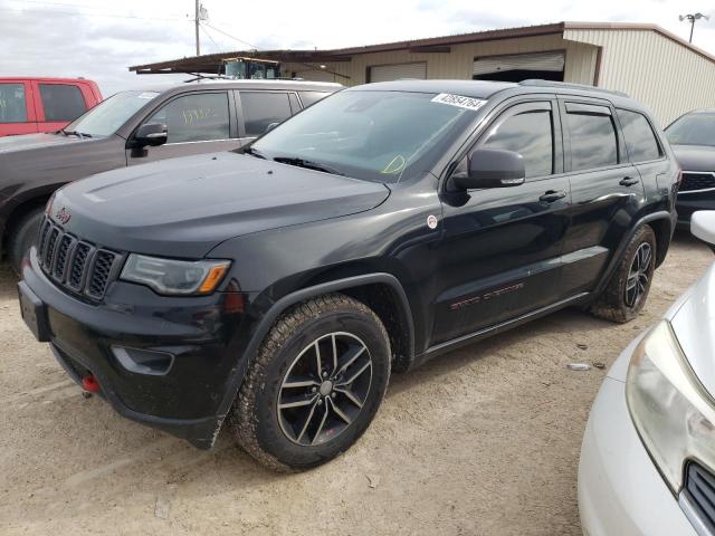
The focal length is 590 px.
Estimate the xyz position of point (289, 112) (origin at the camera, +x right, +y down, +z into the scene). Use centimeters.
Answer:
(-70, -161, 613)

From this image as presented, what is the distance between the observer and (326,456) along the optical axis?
270cm

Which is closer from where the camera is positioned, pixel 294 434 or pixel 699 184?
pixel 294 434

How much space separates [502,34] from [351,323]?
41.2ft

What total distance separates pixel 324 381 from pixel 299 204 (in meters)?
0.78

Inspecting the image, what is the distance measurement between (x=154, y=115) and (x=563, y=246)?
3.78 m

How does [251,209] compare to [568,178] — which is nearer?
[251,209]

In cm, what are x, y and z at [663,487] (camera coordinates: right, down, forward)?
(76, 54, 147)

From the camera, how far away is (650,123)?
15.4 ft

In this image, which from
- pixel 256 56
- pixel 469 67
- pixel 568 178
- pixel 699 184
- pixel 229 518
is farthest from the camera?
pixel 256 56

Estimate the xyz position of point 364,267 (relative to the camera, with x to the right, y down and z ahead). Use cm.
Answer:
(3, 0, 261)

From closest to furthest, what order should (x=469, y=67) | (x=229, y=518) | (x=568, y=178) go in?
(x=229, y=518), (x=568, y=178), (x=469, y=67)

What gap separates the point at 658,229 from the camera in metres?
4.74

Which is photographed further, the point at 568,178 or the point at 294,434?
the point at 568,178

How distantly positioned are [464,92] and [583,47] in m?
11.4

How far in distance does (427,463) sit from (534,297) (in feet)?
4.44

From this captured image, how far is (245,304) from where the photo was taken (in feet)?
7.36

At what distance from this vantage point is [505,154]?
2.87 meters

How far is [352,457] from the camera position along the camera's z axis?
282cm

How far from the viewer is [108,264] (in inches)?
91.7

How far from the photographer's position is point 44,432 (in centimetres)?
291

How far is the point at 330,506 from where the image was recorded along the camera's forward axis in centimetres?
249

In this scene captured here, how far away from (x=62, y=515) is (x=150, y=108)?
12.9 ft
